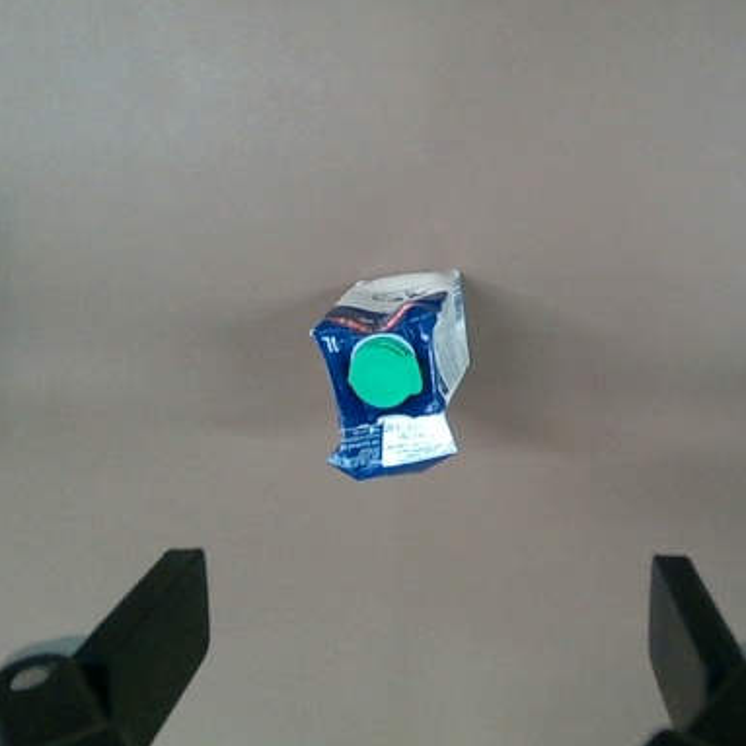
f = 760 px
1. Give the distance from the end effector fingertips to the green cap located at (384, 374).
18.9 centimeters
